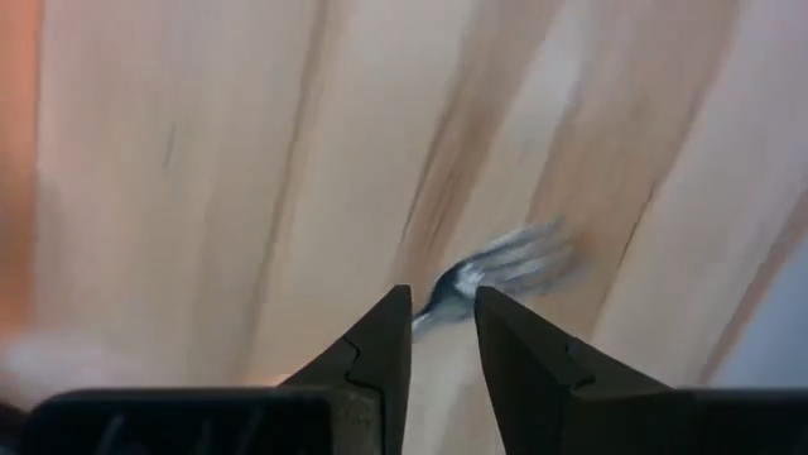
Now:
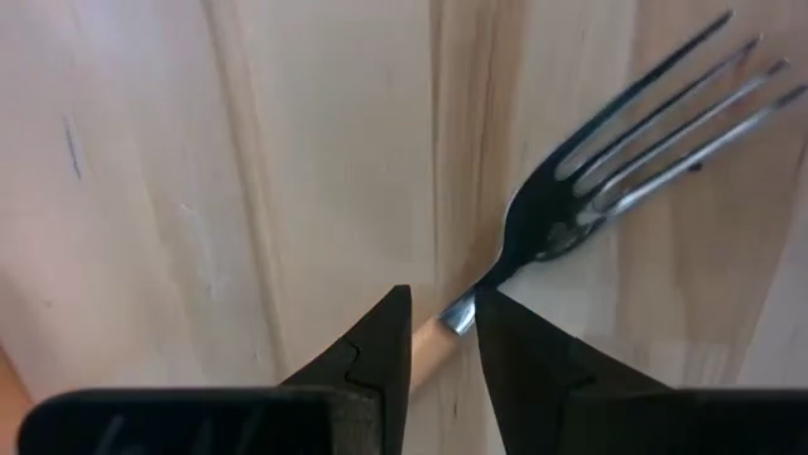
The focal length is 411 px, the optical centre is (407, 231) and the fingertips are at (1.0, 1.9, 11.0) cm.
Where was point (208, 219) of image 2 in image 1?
[244, 224]
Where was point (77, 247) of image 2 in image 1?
[134, 209]
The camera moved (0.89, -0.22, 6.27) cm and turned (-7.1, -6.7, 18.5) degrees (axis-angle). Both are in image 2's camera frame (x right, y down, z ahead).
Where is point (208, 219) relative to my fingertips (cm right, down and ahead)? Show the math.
Match in image 1: (244, 224)
Lens distortion: small
With the camera's turn undone = (244, 224) rotated by (7.1, 6.7, -18.5) degrees = (294, 218)
Disparity in x = 294 - 208 = 86 px
Pixels from centre = 294 - 407 = -113 px
Depth = (focal length × move right - pixels from centre × move ahead) / disparity = (411 × 0.89 - (-113) × 6.27) / 86 = (365.79 - (-708.51)) / 86 = 1074.3 / 86 = 12.5 cm
Right of the camera = (x - centre x) × depth / focal length = (208 - 407) × 12.5 / 411 = -6.1 cm
Down from the camera = (y - centre y) × depth / focal length = (219 - 231) × 12.5 / 411 = -0.4 cm
Offset = (right, down, depth) - fingertips = (-6.1, -0.4, 12.5) - (1.0, 1.9, 11.0) = (-7.1, -2.3, 1.5) cm
Would the fingertips close on that exact spot? no
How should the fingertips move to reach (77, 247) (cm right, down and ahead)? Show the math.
Match in image 1: (134, 209)
Lens distortion: small
With the camera's turn undone = (134, 209) rotated by (7.1, 6.7, -18.5) degrees = (196, 237)
Disparity in x = 196 - 77 = 119 px
Pixels from centre = 196 - 407 = -211 px
Depth = (focal length × move right - pixels from centre × move ahead) / disparity = (411 × 0.89 - (-211) × 6.27) / 119 = (365.79 - (-1322.97)) / 119 = 1688.76 / 119 = 14.2 cm
Right of the camera ≈ -11.6 cm
Down from the camera ≈ 0.6 cm
Offset = (right, down, depth) - fingertips = (-11.6, 0.6, 14.2) - (1.0, 1.9, 11.0) = (-12.6, -1.3, 3.2) cm
Would the fingertips close on that exact spot? no
